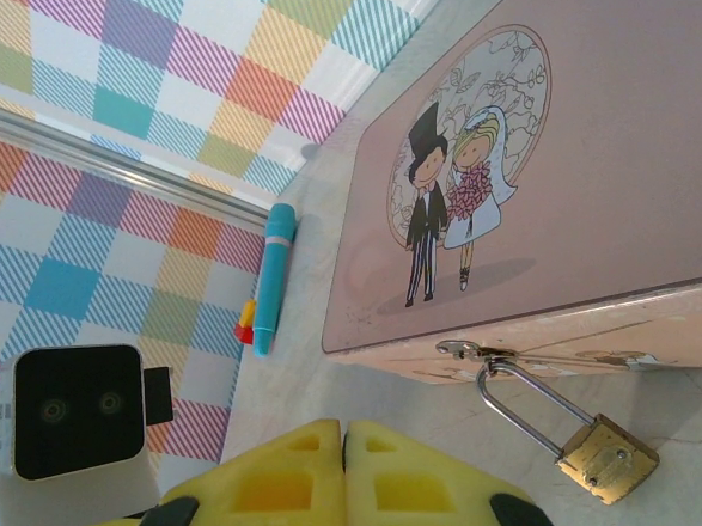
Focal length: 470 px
The distance from the camera to the padlock at 605,462 is 0.191 m.
The padlock at 605,462 and the spot at pixel 260,153 sit about 0.717 m from each other.
From the lens, the spot at pixel 596,215 is about 0.152 m away.
Measured from the camera, the spot at pixel 298,41 sits behind the spot at pixel 458,252 by 0.392 m.
Measured point to point, the spot at pixel 673,140 and the spot at pixel 298,41 are 0.551 m apart.
The distance between the lens and the spot at pixel 673,140 is 0.137 m.
How much farther the spot at pixel 260,153 is than the spot at pixel 53,364 from the camera: 0.648 m.
